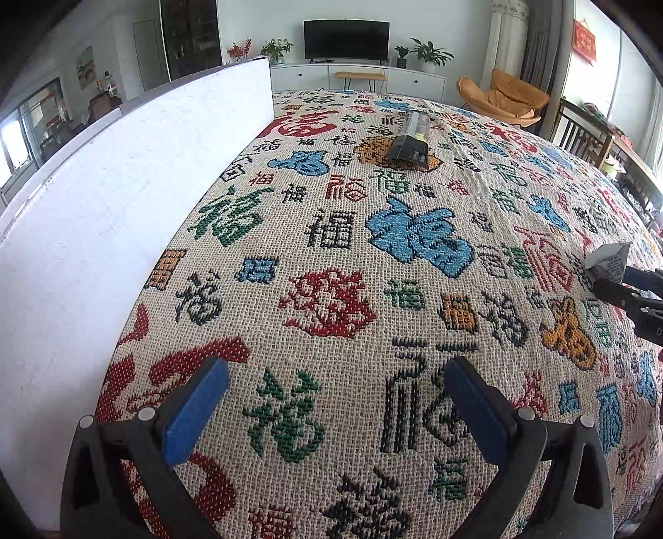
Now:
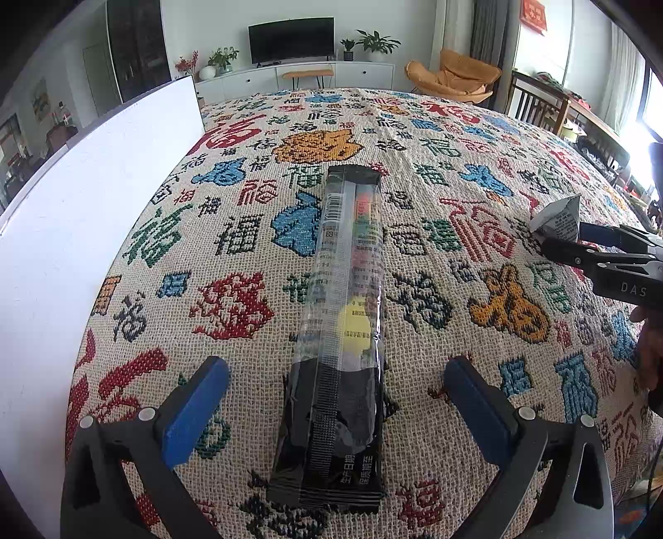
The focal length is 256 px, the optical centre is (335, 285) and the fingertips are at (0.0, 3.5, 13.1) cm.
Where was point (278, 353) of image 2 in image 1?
[381, 356]
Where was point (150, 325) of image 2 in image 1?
[227, 310]
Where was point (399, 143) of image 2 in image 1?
[473, 163]
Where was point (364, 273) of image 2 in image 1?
[458, 287]
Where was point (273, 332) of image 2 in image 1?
[376, 335]
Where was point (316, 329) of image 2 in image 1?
[418, 337]
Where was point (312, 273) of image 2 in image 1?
[411, 281]
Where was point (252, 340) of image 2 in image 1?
[354, 341]
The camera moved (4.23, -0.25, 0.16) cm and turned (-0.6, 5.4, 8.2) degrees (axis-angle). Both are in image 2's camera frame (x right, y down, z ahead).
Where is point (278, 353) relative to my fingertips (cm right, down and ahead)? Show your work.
Same point in image 1: (381, 356)
Lens distortion: small
Corrected for the turn = (381, 356) rotated by (0.6, -5.4, -8.2) degrees = (366, 347)
Shift in x = 366 − 278 = 88 px
Pixels from centre = 366 − 335 = 31 px
Depth = (focal length × move right − pixels from centre × move ahead) ÷ shift = (256 × 4.23 − 31 × 0.16) ÷ 88 = (1082.88 − 4.96) ÷ 88 = 1077.92 ÷ 88 = 12.2 cm
Right of the camera ≈ -2.9 cm
Down from the camera ≈ 3.4 cm
Offset = (right, down, depth) − fingertips = (-2.9, 3.4, 12.2) − (0.0, 3.5, 13.1) = (-2.9, -0.1, -0.9) cm
Would the fingertips close on that exact spot? maybe
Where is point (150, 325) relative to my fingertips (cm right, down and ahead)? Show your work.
Same point in image 1: (227, 310)
Lens distortion: too large to triangulate
Depth ≈ 12.1 cm
Right of the camera ≈ -11.0 cm
Down from the camera ≈ 2.4 cm
Offset = (right, down, depth) − fingertips = (-11.0, 2.4, 12.1) − (0.0, 3.5, 13.1) = (-11.0, -1.1, -1.0) cm
Would the fingertips close on that exact spot? no
